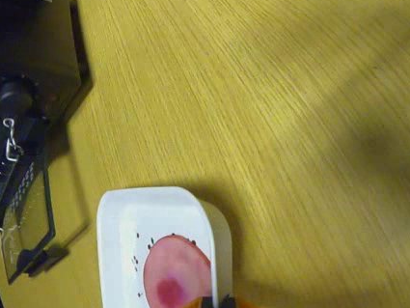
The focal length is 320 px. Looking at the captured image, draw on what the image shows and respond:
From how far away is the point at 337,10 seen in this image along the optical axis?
158mm

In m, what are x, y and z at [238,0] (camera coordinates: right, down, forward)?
(0.022, -0.127, 0.202)

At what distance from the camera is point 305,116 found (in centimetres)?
17.0

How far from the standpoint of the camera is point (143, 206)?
0.23 meters

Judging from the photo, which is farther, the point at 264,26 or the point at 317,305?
the point at 264,26

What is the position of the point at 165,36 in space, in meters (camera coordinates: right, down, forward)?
(-0.034, -0.113, 0.248)

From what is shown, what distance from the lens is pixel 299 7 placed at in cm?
17.3

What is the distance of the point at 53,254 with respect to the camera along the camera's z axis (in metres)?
0.34

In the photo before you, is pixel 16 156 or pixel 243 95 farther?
pixel 16 156

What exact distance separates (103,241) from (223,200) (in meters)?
0.11

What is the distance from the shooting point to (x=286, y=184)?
0.574ft

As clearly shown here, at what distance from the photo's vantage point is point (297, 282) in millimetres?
164

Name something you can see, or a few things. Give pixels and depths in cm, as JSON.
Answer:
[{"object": "white plate", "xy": [123, 269], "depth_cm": 23.8}]

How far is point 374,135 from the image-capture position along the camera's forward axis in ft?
0.47

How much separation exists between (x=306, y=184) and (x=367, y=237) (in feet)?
0.15

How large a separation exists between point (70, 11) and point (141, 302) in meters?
0.45

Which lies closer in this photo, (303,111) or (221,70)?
(303,111)

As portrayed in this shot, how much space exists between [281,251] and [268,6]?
18.0cm
